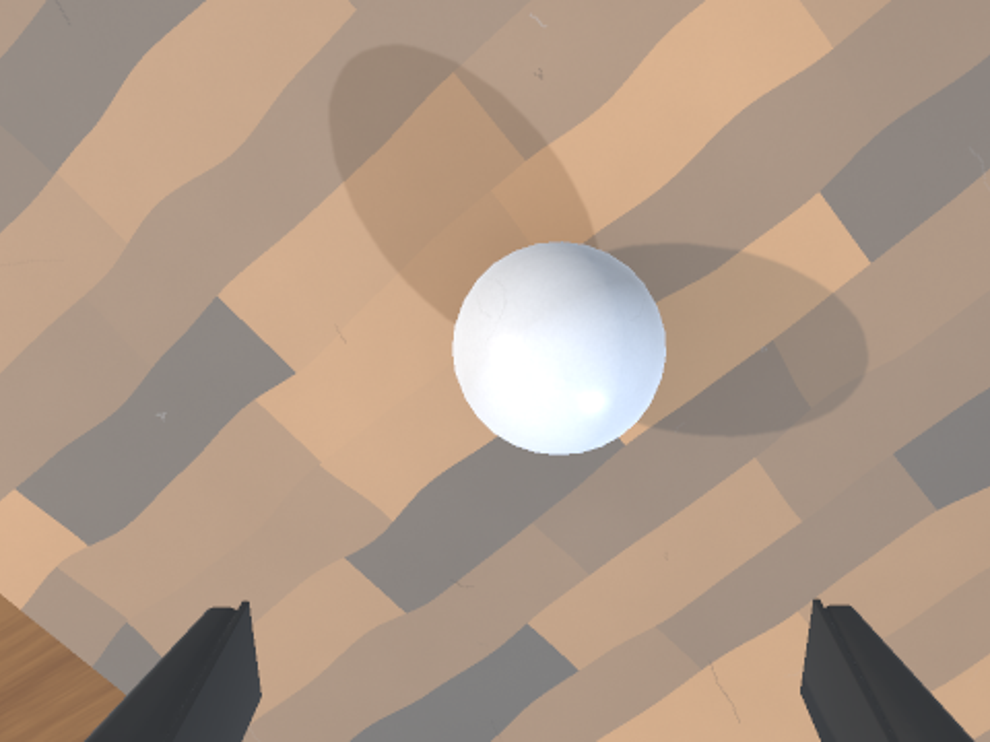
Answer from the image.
Query: how far to strafe and how far to raise or lower to aim at the ball
Result: right: 0.005 meters, up: 0.021 meters
Query: Is pixel (108, 293) sitting left or right of the fingertips?
Result: left
Query: Is the gripper currently to the right of pixel (642, 685), so that it must move left? True or false?
Result: false
Query: How far left or right of the fingertips is pixel (392, 594)?
Result: left: 0.037 meters
Query: on the wrist cam picture how far up or down is pixel (642, 685) from where the fingers aim
Result: down: 0.086 meters
Query: Say whether I should move up or down, in my camera's view, to point at pixel (108, 293).
Result: up
